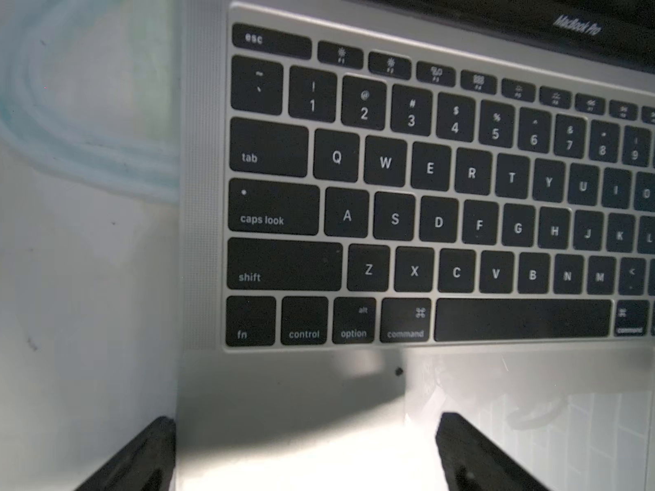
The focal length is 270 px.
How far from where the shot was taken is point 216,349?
9.3cm

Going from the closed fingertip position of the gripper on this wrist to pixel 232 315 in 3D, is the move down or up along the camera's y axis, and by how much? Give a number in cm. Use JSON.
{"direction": "up", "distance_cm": 3.3}

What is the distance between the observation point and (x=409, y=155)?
0.358 ft

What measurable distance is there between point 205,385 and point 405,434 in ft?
0.28

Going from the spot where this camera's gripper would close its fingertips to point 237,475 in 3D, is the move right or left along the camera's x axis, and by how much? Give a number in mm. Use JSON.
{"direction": "left", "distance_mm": 27}

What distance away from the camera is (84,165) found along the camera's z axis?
8.8 cm

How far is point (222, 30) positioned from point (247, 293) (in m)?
0.08

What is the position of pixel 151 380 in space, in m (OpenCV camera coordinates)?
(-0.063, 0.045, 0.091)

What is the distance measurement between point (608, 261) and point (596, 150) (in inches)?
1.85

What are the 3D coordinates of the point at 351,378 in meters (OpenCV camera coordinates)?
(0.009, 0.049, 0.106)

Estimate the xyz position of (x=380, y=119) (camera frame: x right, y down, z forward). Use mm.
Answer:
(19, -43, 106)

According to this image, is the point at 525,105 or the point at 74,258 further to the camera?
the point at 525,105

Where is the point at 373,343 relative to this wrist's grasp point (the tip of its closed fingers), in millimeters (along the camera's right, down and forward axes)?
(25, -20, 15)

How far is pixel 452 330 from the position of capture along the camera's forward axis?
0.12m

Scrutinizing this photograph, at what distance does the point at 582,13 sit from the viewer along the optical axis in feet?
0.37

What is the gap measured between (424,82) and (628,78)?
101 mm

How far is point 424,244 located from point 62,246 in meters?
0.13

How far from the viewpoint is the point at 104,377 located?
0.287 feet

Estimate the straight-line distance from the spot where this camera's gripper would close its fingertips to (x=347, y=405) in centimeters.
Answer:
2.0

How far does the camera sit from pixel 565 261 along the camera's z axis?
0.13 meters

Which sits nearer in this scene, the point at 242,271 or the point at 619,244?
the point at 242,271

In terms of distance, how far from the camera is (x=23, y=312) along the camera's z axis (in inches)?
3.23

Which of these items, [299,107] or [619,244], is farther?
[619,244]

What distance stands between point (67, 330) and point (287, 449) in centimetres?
8.7

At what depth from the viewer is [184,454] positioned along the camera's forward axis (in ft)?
0.30
